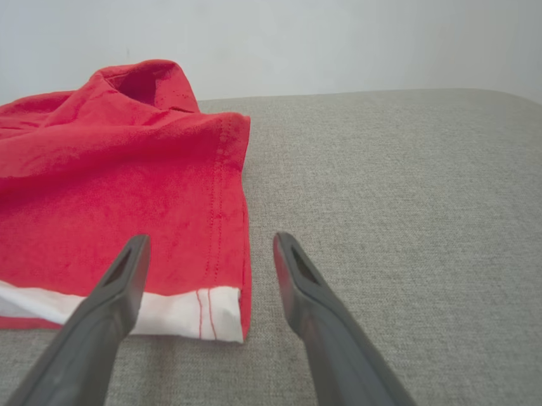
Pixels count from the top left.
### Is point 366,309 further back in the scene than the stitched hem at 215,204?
no

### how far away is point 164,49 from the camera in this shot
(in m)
about 0.488 m

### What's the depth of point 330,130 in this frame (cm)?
about 28.6 cm

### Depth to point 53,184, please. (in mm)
about 161 mm

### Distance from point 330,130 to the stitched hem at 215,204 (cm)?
about 15.0 cm

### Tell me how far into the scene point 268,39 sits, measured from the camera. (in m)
about 0.501 m

